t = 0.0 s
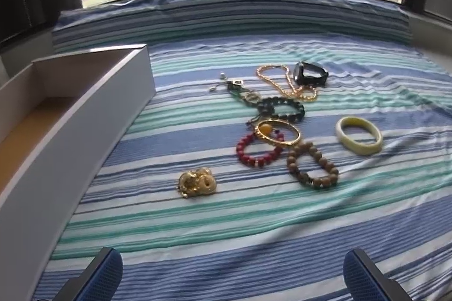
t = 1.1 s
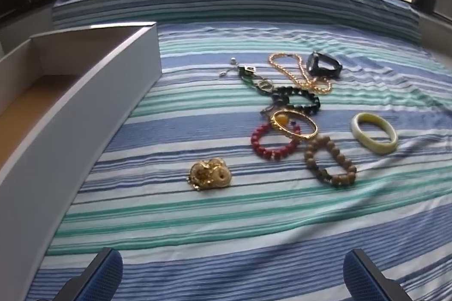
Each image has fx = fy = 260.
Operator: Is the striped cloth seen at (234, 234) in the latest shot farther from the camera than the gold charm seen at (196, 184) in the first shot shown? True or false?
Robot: False.
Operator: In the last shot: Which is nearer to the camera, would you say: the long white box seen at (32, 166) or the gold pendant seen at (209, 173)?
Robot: The long white box.
